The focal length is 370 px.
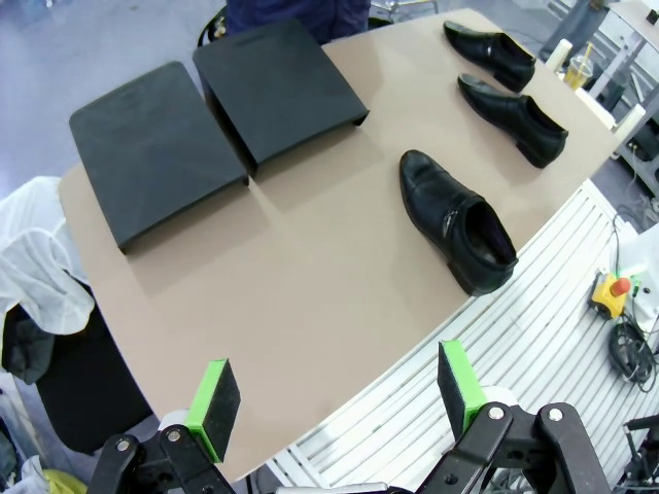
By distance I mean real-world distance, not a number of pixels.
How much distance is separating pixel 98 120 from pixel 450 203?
558mm

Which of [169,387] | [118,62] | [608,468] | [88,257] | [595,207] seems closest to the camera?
[169,387]

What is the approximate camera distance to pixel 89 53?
197.0 centimetres

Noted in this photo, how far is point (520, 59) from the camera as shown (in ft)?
2.320

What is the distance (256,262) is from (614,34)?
176.20 inches

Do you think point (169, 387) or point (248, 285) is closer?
point (169, 387)

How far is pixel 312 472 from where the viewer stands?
0.549 metres

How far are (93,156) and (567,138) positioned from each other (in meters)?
0.962

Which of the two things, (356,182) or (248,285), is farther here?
(356,182)

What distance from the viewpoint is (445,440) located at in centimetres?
58.8

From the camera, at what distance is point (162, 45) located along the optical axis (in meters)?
2.028

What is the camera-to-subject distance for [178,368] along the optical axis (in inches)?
18.27

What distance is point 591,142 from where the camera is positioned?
0.747 m

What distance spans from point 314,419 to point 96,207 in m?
0.484

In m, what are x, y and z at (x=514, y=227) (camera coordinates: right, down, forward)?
(0.323, -0.045, 0.612)

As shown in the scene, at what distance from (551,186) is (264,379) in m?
0.644

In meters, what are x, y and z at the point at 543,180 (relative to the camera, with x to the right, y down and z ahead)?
(0.427, -0.147, 0.666)

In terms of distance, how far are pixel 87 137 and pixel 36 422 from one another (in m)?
1.438

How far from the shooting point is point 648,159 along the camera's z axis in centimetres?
187.9

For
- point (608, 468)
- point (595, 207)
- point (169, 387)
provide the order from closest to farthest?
point (169, 387) < point (608, 468) < point (595, 207)

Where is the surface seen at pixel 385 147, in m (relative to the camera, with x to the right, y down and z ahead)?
(0.095, -0.188, 0.645)

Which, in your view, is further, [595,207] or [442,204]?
[595,207]

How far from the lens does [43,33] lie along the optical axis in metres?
2.061
